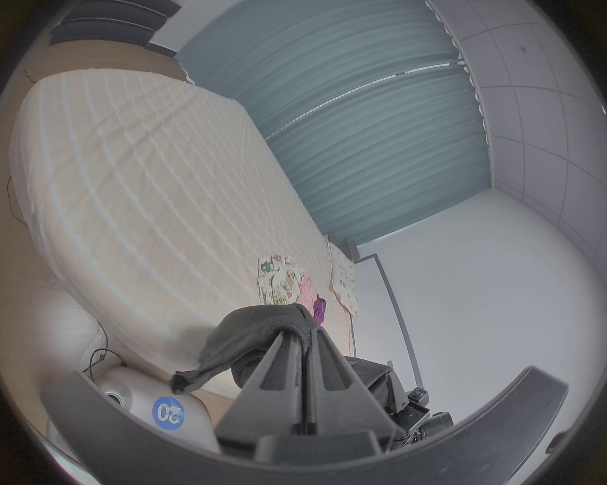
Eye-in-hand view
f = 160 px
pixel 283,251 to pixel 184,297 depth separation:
50.7 centimeters
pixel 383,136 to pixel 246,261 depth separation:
86.1 centimeters
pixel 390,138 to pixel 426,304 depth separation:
30.0 centimeters
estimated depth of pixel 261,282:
53.6 centimeters
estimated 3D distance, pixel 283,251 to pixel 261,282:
28.7 centimeters
